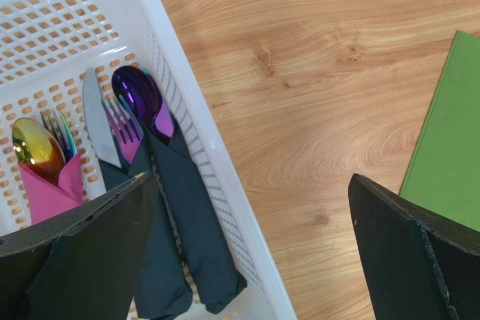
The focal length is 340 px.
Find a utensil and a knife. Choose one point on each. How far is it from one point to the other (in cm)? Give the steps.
Utensil: pixel (38, 151), depth: about 30.8 cm
Knife: pixel (94, 115), depth: about 33.0 cm
Gap across the image: about 5.3 cm
Depth gap = 33.0 - 30.8 = 2.2 cm
Total distance = sqrt(gap across the image^2 + depth gap^2) = sqrt(5.3^2 + 2.2^2) = 5.7 cm
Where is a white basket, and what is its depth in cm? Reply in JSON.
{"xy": [62, 15], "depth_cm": 27.3}
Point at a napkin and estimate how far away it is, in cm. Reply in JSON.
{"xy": [52, 198], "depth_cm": 31.1}
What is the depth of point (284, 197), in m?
0.350
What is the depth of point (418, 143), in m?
0.356
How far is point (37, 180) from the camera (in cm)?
31.0
